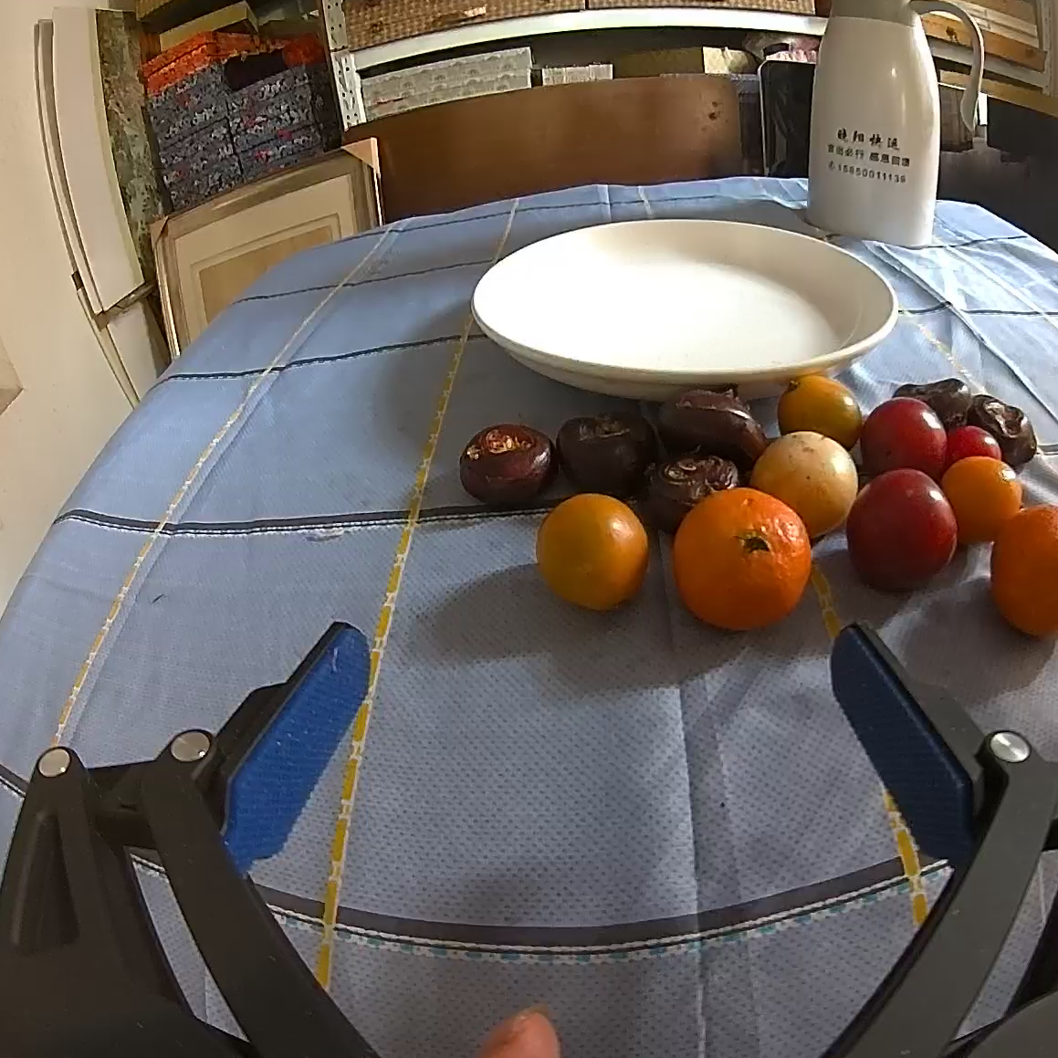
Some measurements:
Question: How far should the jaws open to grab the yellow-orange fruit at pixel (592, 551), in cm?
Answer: Roughly 3.6 centimetres.

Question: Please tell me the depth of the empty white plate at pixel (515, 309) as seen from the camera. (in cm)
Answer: 33.6 centimetres or so.

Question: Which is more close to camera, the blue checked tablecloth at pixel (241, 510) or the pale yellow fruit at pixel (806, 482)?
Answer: It's the pale yellow fruit.

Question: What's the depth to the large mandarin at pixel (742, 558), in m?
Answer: 0.156 metres.

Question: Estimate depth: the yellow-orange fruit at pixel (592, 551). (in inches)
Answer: It's about 6.7 inches away.

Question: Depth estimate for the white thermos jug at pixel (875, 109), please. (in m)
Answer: Maybe 0.391 metres.

